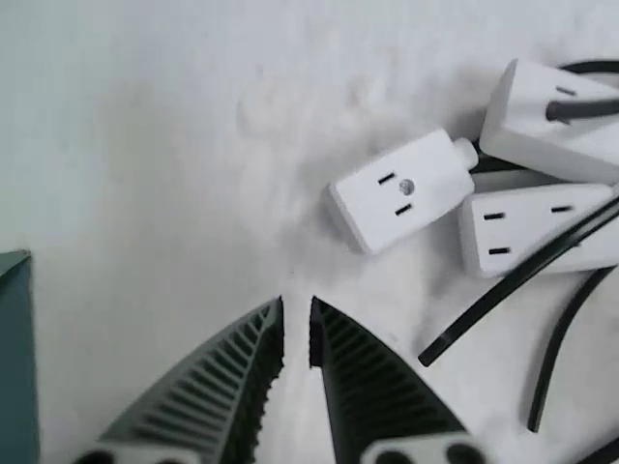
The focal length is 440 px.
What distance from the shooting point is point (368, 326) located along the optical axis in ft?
0.52

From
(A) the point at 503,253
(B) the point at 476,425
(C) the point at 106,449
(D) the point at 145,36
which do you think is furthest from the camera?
(D) the point at 145,36

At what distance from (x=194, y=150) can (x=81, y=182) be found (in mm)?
49

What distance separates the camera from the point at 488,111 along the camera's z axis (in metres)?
0.14

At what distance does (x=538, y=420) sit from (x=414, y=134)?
105 mm

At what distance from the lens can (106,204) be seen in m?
0.18

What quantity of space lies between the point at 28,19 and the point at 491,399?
234 mm

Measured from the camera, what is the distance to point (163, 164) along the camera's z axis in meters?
0.17

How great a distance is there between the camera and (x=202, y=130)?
170mm

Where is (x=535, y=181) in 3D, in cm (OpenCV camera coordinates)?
(7.9, -1.5, 14.9)

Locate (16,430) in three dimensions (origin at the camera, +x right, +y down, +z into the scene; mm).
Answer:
(-109, 79, 169)

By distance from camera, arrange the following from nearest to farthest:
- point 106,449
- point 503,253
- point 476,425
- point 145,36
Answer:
point 106,449
point 503,253
point 476,425
point 145,36

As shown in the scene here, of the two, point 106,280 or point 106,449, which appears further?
point 106,280

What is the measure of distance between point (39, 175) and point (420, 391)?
0.553 feet

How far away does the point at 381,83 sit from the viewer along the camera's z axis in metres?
0.16

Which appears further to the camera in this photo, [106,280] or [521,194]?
[106,280]

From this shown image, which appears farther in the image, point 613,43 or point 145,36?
point 145,36

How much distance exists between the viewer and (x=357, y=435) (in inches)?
3.30

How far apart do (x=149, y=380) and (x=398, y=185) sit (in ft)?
0.39

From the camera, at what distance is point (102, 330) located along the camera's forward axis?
17.5cm

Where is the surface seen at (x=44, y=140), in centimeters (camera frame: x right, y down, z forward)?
(-10.4, -3.5, 18.1)

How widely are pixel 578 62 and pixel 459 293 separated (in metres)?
0.09

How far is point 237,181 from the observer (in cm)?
16.7
